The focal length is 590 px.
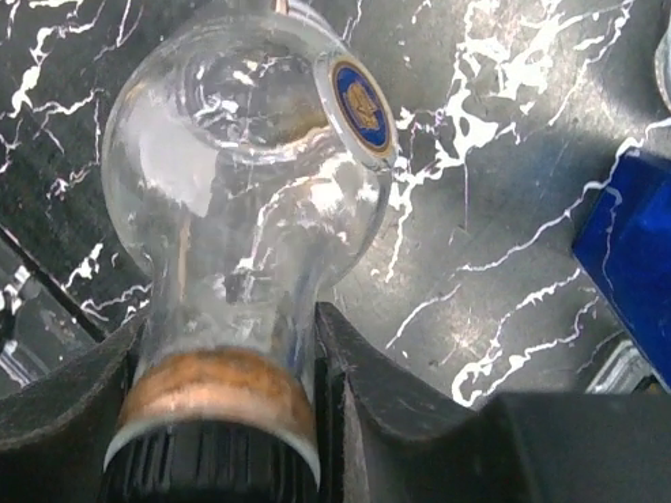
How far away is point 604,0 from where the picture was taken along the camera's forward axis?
270 mm

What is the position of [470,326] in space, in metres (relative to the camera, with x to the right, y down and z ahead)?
(0.070, 0.040, 0.323)

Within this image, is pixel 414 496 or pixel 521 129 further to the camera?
pixel 521 129

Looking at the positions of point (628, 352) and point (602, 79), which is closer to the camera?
point (602, 79)

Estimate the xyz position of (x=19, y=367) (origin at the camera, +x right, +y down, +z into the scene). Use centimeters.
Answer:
(-21.7, 8.0, 38.5)

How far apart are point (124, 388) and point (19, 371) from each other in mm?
349

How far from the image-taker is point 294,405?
0.088 meters

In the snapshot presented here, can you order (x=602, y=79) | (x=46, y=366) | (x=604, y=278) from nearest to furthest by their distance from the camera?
(x=604, y=278)
(x=602, y=79)
(x=46, y=366)

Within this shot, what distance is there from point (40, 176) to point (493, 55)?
10.35 inches

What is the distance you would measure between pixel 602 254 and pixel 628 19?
0.341ft

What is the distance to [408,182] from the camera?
306 mm

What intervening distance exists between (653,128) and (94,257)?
0.306 m

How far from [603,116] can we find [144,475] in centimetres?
27.3

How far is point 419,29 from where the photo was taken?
0.285m

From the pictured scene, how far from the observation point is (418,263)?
31.8 centimetres

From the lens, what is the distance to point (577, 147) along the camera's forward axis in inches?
11.39

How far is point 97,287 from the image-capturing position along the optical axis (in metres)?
0.356

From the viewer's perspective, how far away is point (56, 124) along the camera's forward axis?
329 millimetres

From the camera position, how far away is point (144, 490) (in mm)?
70

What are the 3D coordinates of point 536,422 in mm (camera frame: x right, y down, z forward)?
(12, 10, 36)

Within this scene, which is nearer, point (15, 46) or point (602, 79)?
point (602, 79)

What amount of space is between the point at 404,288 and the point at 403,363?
0.044 metres

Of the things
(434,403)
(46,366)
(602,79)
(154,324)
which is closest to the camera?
(434,403)
